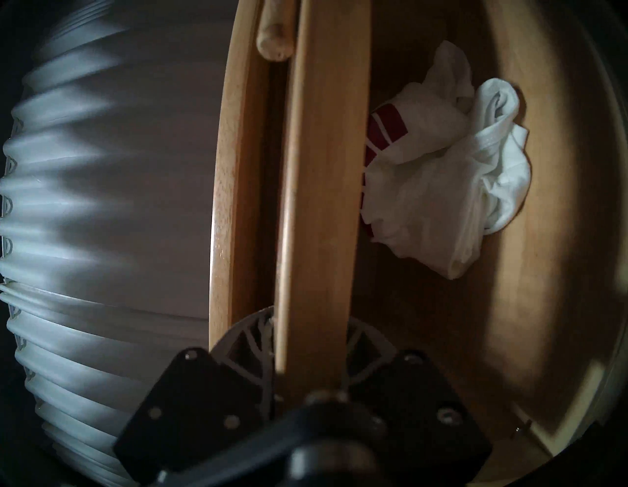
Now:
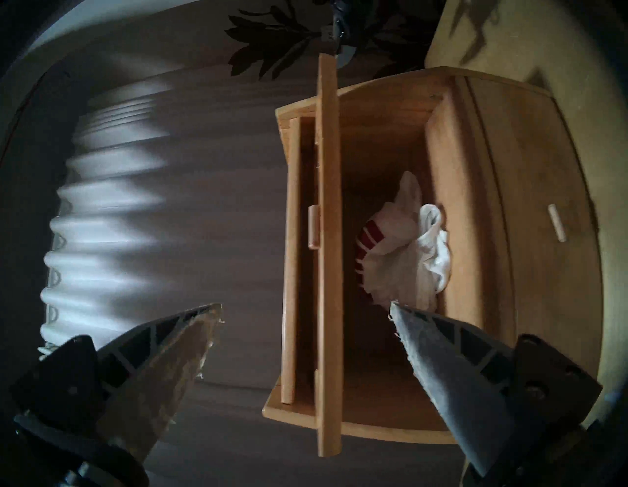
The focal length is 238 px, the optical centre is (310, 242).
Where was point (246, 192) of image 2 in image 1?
[209, 91]
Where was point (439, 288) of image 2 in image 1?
[495, 225]
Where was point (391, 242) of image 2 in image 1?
[416, 143]
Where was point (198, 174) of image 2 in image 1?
[153, 71]
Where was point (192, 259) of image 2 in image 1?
[144, 174]
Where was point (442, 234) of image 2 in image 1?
[517, 132]
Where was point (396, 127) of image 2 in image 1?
out of view
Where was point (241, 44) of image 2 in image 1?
out of view
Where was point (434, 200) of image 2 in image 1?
[498, 81]
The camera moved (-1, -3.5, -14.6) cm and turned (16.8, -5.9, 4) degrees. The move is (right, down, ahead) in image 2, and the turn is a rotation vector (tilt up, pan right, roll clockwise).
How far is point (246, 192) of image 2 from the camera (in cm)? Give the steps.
Match in image 1: (209, 91)
Lens distortion: too large to triangulate
Estimated depth ≈ 118.4 cm
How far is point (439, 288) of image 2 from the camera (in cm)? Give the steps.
Match in image 1: (495, 225)
Lens distortion: too large to triangulate
Estimated depth ≈ 29.3 cm
